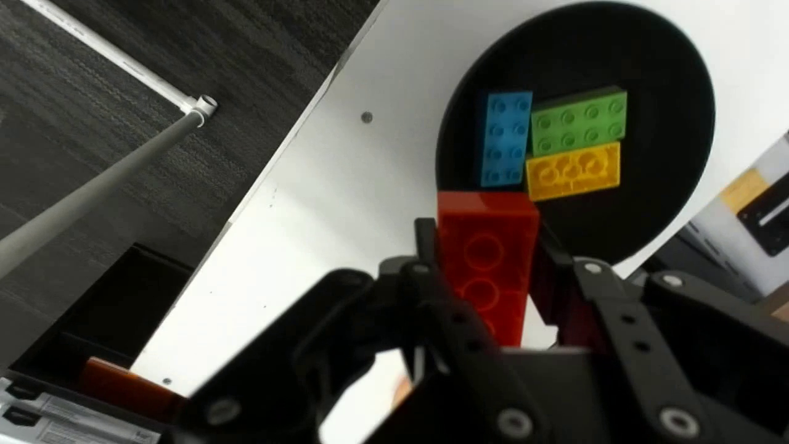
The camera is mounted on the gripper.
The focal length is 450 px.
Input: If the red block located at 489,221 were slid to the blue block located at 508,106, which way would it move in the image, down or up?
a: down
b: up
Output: b
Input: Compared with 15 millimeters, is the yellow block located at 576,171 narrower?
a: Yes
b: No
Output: b
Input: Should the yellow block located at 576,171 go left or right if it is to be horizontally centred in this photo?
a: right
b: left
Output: b
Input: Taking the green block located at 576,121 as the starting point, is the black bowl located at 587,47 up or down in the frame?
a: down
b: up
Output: b
